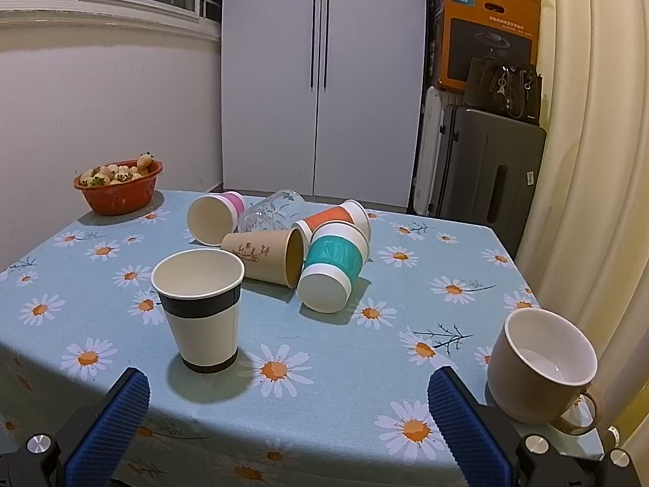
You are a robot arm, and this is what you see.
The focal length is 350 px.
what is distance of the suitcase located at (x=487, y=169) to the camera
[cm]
about 106.0 cm
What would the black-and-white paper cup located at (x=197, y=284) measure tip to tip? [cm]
about 10.5 cm
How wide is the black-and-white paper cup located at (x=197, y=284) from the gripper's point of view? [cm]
about 6.1 cm
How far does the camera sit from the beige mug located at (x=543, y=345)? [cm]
about 27.0 cm
